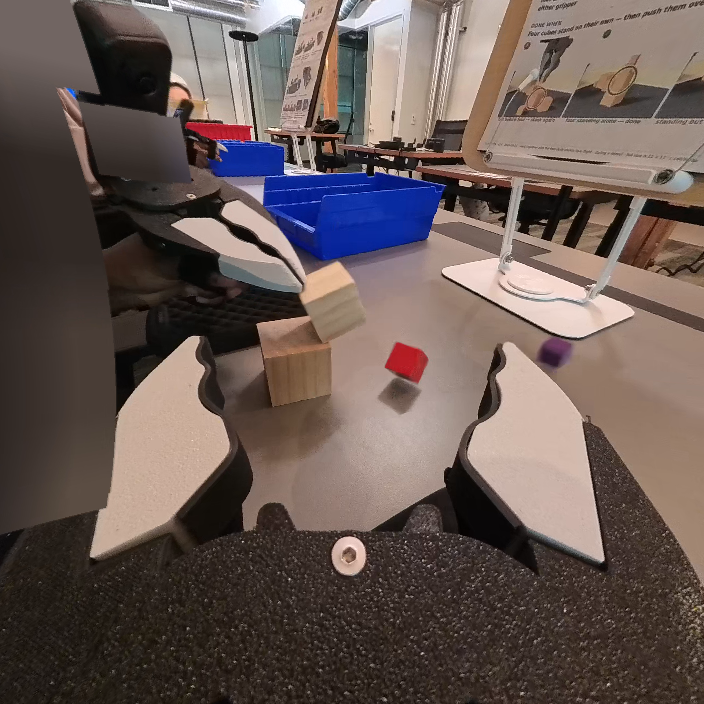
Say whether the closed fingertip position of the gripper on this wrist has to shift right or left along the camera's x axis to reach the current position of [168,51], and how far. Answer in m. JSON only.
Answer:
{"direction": "left", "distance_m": 0.106}

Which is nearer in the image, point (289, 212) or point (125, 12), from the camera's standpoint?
point (125, 12)

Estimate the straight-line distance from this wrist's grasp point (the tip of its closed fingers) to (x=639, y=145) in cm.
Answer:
35.9

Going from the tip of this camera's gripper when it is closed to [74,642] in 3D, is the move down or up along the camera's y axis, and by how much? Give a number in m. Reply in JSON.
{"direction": "down", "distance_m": 0.052}

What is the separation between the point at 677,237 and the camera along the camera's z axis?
10.857ft

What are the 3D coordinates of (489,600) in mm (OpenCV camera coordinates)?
(21, 38, 45)

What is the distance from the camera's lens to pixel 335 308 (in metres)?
0.207

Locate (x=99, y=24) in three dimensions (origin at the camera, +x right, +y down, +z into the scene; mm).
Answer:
(-123, -160, 144)

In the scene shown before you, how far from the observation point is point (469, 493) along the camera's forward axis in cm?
6.9

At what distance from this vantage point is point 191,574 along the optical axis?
4.7 centimetres

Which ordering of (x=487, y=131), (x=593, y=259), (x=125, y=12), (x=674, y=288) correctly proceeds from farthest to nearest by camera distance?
(x=593, y=259), (x=674, y=288), (x=487, y=131), (x=125, y=12)

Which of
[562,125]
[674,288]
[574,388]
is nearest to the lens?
[574,388]

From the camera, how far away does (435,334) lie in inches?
13.33

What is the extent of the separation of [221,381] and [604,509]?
0.860ft

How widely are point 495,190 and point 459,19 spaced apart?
15.782 ft

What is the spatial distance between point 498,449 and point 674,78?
0.412m

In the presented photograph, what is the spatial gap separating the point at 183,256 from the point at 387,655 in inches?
9.41

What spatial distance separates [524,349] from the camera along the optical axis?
12.59 inches

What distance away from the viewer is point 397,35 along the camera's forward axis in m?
4.965

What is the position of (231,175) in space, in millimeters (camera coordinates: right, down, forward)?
(-477, -703, 1174)

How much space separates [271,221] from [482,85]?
1.298 ft

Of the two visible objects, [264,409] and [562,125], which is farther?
[562,125]

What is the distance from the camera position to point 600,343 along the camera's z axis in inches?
13.30

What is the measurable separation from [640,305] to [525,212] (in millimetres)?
2193

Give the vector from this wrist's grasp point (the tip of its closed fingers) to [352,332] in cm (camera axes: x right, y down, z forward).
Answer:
(0.1, -1.3, 19.0)

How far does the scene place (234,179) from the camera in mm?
1123

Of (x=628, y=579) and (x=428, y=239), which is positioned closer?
(x=628, y=579)
